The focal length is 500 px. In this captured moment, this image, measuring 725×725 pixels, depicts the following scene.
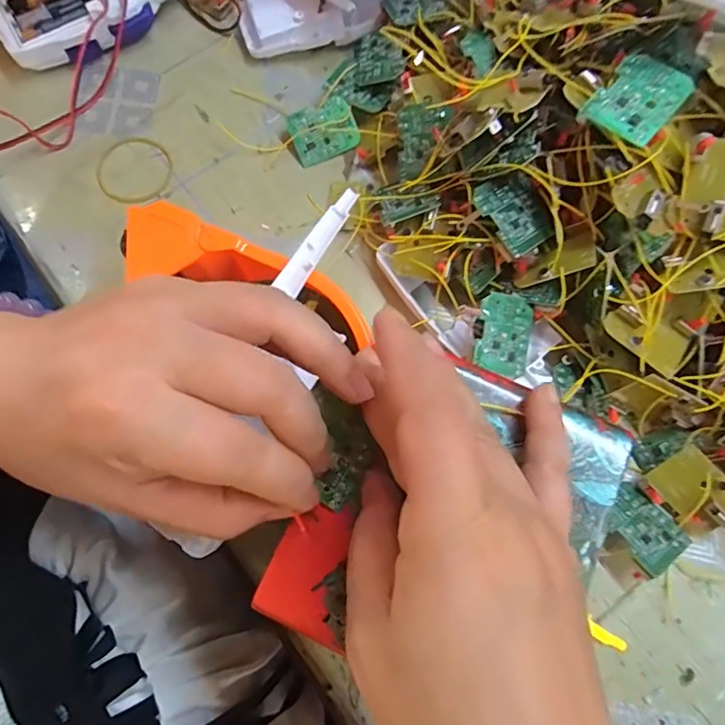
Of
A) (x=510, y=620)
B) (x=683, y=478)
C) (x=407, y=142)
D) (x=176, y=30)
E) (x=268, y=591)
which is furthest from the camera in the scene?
(x=176, y=30)

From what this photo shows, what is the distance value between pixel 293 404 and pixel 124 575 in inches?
8.07

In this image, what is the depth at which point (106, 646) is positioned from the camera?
244 millimetres

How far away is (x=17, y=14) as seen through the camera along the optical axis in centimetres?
33.4

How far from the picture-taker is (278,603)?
17.7 centimetres

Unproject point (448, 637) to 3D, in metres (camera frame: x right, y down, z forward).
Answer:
(0.020, 0.063, 0.114)

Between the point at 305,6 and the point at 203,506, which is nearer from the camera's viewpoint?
the point at 203,506

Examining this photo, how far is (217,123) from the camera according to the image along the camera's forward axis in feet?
1.113

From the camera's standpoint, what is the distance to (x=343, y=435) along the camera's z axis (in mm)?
187

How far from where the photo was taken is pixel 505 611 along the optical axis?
0.376ft

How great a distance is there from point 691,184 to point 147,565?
13.88 inches

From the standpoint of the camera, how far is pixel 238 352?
145 mm

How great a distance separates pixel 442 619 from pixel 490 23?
0.303 meters

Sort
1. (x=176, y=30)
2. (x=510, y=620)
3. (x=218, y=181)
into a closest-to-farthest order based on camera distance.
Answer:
(x=510, y=620), (x=218, y=181), (x=176, y=30)

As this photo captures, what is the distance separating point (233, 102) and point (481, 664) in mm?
356

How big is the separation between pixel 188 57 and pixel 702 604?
1.526ft

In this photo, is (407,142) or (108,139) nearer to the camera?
(407,142)

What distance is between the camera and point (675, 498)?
267 millimetres

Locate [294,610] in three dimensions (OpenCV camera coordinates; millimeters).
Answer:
(-24, 87, 176)

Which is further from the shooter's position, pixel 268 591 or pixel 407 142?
pixel 407 142

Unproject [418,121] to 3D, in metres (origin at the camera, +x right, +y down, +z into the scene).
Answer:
(0.033, -0.141, 0.291)

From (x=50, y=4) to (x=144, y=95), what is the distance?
7.8 cm

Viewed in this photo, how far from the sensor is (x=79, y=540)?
0.959ft
